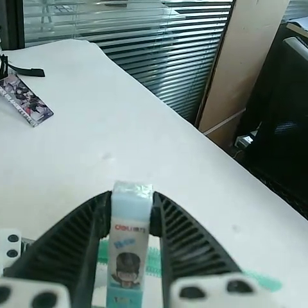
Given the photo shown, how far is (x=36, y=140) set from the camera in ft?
1.552

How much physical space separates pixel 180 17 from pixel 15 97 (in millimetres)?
748

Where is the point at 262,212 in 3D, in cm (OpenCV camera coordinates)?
(17.9, 9.6, 48.7)

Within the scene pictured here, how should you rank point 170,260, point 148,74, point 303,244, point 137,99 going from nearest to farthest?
point 170,260 < point 303,244 < point 137,99 < point 148,74

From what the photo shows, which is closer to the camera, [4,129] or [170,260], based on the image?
[170,260]

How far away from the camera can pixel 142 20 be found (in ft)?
3.039

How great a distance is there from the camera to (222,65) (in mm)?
1228

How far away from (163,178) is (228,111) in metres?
1.187

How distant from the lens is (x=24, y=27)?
68.2 cm

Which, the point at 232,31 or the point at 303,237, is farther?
the point at 232,31

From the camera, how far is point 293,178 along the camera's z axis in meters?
0.680

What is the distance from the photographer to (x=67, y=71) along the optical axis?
2.110 feet

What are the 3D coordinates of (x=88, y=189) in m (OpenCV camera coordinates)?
(-0.099, 0.053, 0.430)

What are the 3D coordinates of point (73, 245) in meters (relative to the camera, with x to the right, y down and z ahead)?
(-0.026, 0.030, 0.095)

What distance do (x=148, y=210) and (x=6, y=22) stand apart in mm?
662

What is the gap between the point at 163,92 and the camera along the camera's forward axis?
1.234 meters

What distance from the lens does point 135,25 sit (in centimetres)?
92.5

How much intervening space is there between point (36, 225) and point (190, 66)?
3.462 ft

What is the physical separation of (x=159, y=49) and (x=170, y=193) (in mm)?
747

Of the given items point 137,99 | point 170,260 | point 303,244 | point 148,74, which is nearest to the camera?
point 170,260

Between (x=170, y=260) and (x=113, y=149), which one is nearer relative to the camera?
(x=170, y=260)

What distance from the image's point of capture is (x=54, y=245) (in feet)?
0.310

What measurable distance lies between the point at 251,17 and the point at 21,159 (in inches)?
42.82
